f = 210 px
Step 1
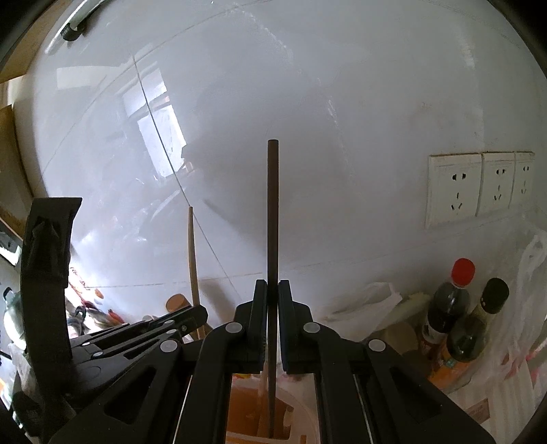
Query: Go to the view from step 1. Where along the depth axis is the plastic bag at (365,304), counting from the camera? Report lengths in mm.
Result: 259 millimeters
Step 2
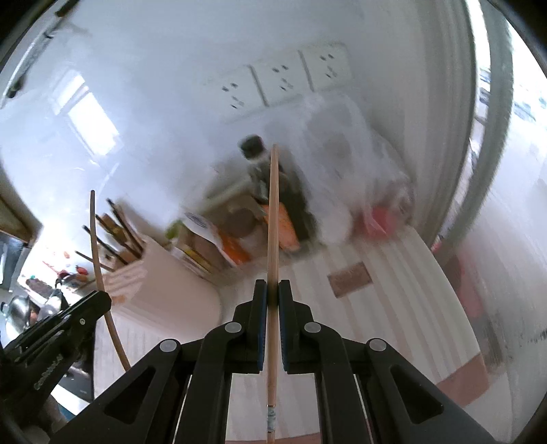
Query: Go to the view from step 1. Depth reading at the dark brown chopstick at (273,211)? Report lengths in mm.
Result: 105 millimeters
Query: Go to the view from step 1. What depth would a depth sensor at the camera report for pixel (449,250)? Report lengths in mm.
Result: 221 millimeters
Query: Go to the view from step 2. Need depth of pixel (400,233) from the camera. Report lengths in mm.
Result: 406 millimeters
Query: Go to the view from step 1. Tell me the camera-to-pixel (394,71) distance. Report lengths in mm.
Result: 128 millimeters
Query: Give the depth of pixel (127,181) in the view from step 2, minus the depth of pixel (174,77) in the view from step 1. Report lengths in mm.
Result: 223 millimeters
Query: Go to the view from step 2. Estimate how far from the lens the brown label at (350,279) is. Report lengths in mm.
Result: 389 millimeters
